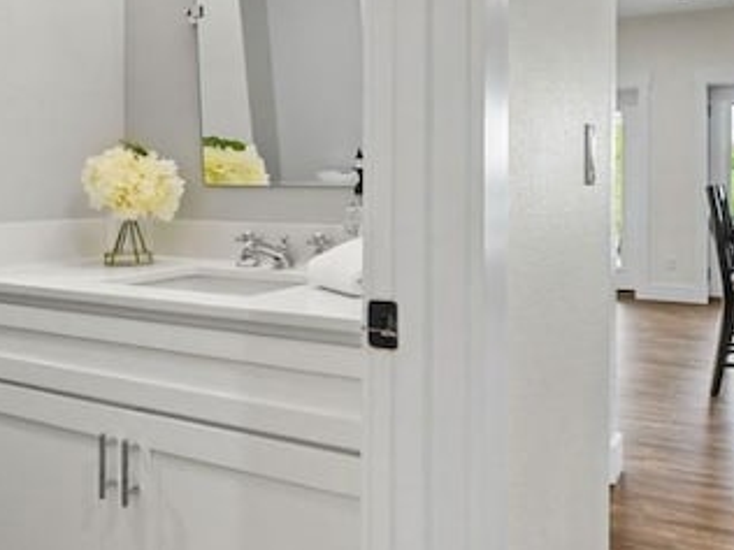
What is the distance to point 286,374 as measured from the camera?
1.26 metres

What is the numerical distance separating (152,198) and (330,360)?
37.1 inches

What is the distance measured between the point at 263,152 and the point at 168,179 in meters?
0.25

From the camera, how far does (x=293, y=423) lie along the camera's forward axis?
1251 millimetres

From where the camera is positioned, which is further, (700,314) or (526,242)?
(700,314)

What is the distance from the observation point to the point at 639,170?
7.34 meters

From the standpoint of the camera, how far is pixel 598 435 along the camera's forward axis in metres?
1.68

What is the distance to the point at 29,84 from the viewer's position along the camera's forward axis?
1.92 meters

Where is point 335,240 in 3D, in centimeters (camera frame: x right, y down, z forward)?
(-7, -9, 193)

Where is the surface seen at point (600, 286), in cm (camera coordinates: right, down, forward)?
(48, 2, 167)

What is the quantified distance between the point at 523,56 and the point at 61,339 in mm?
1021

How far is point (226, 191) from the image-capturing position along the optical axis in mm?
2122

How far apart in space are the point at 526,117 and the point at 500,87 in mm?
168

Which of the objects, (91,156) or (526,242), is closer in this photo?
(526,242)

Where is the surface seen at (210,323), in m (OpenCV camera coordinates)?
(-0.26, 0.08, 1.34)

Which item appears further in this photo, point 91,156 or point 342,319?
point 91,156

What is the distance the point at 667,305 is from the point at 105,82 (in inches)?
236

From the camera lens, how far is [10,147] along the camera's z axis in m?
1.89

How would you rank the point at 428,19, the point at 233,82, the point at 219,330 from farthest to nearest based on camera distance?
the point at 233,82 > the point at 219,330 > the point at 428,19

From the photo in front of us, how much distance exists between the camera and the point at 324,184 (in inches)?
78.0

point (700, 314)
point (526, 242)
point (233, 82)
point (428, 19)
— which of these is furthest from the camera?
point (700, 314)

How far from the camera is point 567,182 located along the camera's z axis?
1355 mm

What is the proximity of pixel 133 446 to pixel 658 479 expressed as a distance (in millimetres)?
2132
